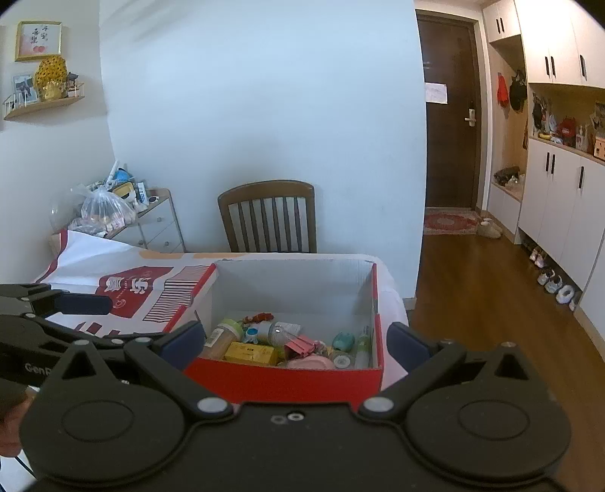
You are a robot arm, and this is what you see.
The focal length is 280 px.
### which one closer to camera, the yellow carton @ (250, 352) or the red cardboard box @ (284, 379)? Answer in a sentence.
In this photo, of the yellow carton @ (250, 352) and the red cardboard box @ (284, 379), the one closer to the camera is the red cardboard box.

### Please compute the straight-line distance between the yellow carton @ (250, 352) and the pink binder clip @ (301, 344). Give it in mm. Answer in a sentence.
Measured point to point, the yellow carton @ (250, 352) and the pink binder clip @ (301, 344) are 78 millimeters apart.

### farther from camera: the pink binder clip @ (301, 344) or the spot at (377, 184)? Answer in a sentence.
Comparing how far the pink binder clip @ (301, 344) and the spot at (377, 184) are from the camera, the farther is the spot at (377, 184).

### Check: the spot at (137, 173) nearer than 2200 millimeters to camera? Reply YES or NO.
YES.

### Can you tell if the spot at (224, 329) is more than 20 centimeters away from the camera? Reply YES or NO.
YES.

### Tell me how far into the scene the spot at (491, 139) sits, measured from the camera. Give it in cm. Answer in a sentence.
Measured from the camera, the spot at (491, 139) is 210.3 centimeters away.

